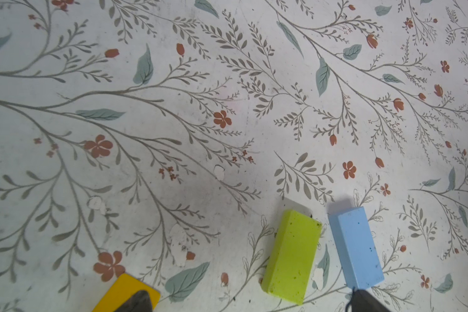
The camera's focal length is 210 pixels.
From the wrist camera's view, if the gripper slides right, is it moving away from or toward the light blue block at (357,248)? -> Toward
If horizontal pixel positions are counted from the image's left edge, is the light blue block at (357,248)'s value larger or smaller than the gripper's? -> Larger
